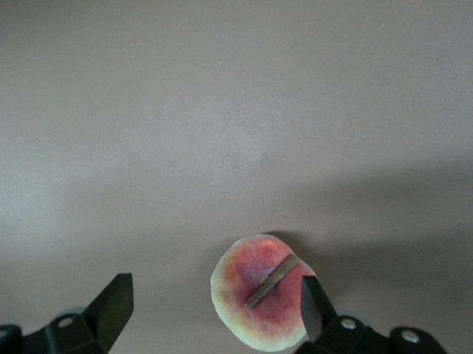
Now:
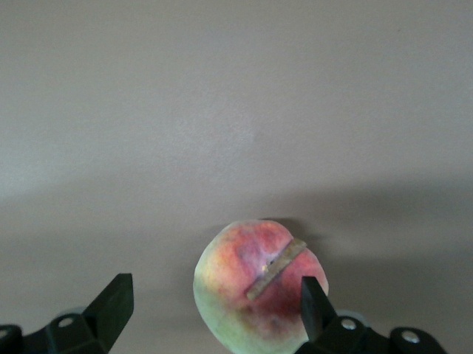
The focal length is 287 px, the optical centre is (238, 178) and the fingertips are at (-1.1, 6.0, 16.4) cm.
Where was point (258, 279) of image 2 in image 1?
[255, 291]
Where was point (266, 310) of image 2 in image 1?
[260, 317]
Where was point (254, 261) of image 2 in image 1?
[253, 276]
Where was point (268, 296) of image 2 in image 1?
[262, 306]
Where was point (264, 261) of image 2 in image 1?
[262, 275]
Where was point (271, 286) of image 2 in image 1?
[266, 297]
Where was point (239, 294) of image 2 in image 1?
[240, 304]
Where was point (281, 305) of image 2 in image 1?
[273, 313]
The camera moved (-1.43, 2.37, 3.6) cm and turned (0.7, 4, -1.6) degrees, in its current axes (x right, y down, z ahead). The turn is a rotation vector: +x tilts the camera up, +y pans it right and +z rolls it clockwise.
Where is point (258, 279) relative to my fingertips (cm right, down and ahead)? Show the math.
In image 1: (255, 291)
Lens distortion: small
With the camera's turn undone = (255, 291) rotated by (-0.7, -4, 1.6) degrees = (232, 295)
Parallax in x = 232 - 258 = -26 px
Pixels from centre = 232 - 238 = -6 px
Depth = (focal length × move right - pixels from centre × move ahead) / parallax = (287 × (-1.43) - (-6) × 3.6) / (-26) = (-410.41 - (-21.6)) / (-26) = -388.81 / (-26) = 15.0 cm
Right of the camera = (x - centre x) × depth / focal length = (258 - 238) × 15.0 / 287 = 1.0 cm
Down from the camera = (y - centre y) × depth / focal length = (279 - 178) × 15.0 / 287 = 5.3 cm
From the fingertips = (right, down, depth) - fingertips = (1.0, 5.3, 15.0) - (-1.1, 6.0, 16.4) = (2.1, -0.7, -1.4) cm
Between the fingers? maybe
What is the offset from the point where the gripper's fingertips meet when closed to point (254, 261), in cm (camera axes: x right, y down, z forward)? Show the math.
In image 1: (253, 276)
Lens distortion: small
With the camera's turn undone = (253, 276) rotated by (-0.7, -4, 1.6) degrees = (230, 280)
Parallax in x = 230 - 254 = -24 px
Pixels from centre = 230 - 238 = -8 px
Depth = (focal length × move right - pixels from centre × move ahead) / parallax = (287 × (-1.43) - (-8) × 3.6) / (-24) = (-410.41 - (-28.8)) / (-24) = -381.61 / (-24) = 15.9 cm
Right of the camera = (x - centre x) × depth / focal length = (254 - 238) × 15.9 / 287 = 0.9 cm
Down from the camera = (y - centre y) × depth / focal length = (261 - 178) × 15.9 / 287 = 4.6 cm
From the fingertips = (right, down, depth) - fingertips = (0.9, 4.6, 15.9) - (-1.1, 6.0, 16.4) = (2.0, -1.4, -0.5) cm
Between the fingers? maybe
